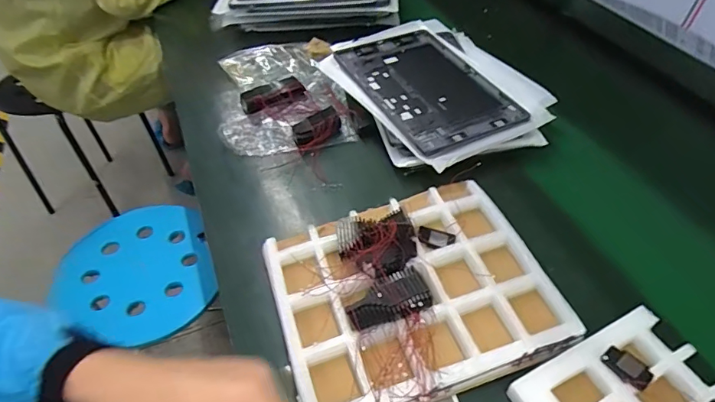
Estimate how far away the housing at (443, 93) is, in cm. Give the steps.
Edge pixels: (335, 52), (529, 120)
Physical span: about 29.1 cm
Span in pixels = sqrt((529 - 335)^2 + (120 - 52)^2) = 206 px
Focal length: about 470 px
Depth = focal length * physical span / span in pixels = 470 * 29.1 / 206 = 66.4 cm
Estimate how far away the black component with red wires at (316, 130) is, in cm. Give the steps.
Edge pixels: (294, 141), (340, 117)
Physical span: about 7.2 cm
Span in pixels = sqrt((340 - 294)^2 + (141 - 117)^2) = 52 px
Depth = focal length * physical span / span in pixels = 470 * 7.2 / 52 = 65.1 cm
